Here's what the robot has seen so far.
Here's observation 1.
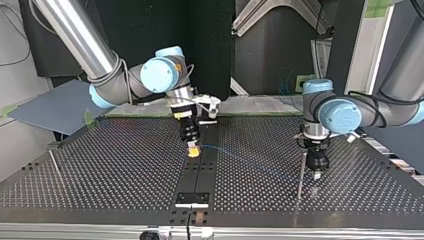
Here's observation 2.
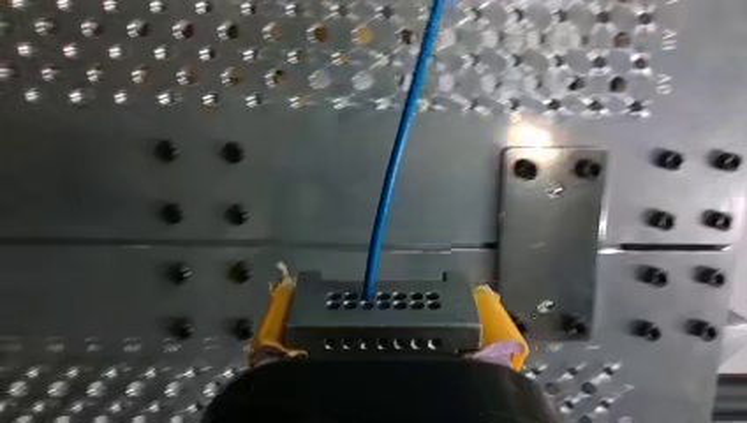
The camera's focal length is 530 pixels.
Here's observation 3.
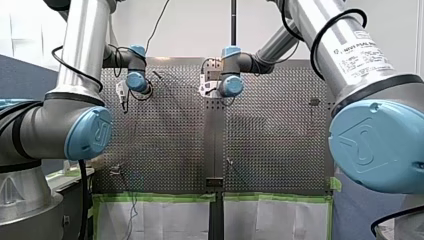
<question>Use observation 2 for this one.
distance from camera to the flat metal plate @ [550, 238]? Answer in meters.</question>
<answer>0.263 m</answer>
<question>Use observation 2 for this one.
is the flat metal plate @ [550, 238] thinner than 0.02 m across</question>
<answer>no</answer>
